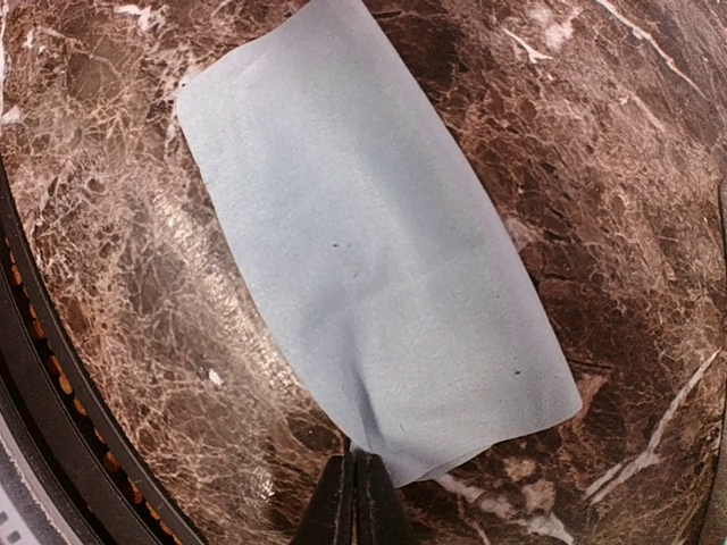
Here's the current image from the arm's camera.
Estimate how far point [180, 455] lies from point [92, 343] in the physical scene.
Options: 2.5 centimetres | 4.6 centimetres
4.6 centimetres
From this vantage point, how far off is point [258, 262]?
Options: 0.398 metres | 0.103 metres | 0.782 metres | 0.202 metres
0.103 metres
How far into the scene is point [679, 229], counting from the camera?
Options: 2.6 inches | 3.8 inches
3.8 inches
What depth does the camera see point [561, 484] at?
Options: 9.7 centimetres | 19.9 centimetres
9.7 centimetres
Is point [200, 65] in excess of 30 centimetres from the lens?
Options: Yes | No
No
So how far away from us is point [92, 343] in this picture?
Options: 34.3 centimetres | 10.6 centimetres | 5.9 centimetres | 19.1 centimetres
10.6 centimetres
